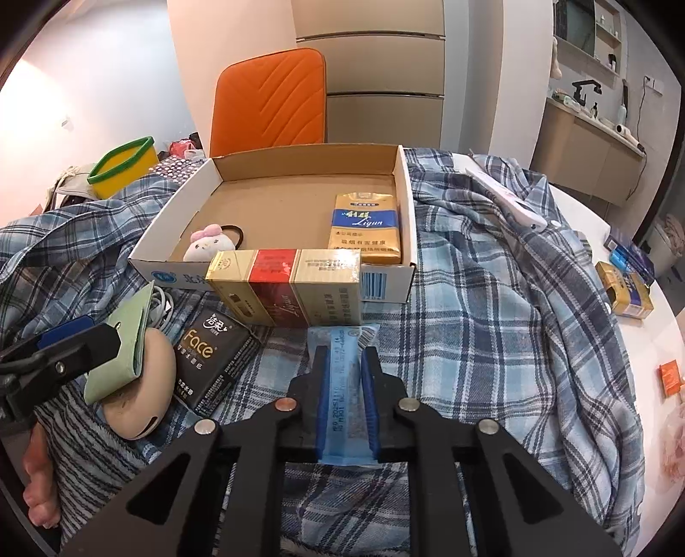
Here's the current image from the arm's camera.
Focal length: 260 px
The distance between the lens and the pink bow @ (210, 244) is 19.8 cm.
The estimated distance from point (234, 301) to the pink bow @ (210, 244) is 7.7 cm.
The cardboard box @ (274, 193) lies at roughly 28.1 cm from the camera.
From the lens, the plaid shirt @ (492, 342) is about 15.5 cm away.
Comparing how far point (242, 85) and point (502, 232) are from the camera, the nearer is point (502, 232).
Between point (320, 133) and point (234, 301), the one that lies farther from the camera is point (320, 133).
